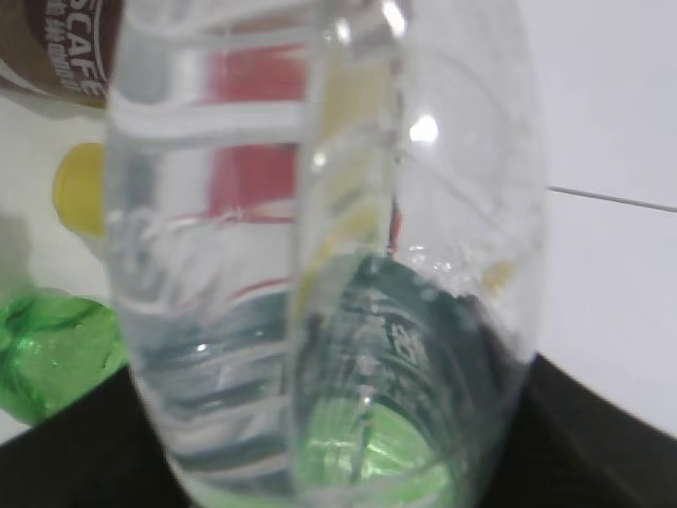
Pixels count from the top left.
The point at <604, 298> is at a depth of 0.395 m.
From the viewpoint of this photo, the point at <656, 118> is 0.379 m away.
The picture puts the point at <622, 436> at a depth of 0.068 m.
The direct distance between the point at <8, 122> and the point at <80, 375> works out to 0.111 m.
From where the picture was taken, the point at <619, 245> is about 0.390 m away.
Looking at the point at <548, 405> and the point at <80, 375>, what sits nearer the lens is the point at <548, 405>.
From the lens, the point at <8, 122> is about 0.218 m away.
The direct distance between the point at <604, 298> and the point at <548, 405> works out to 0.361 m.
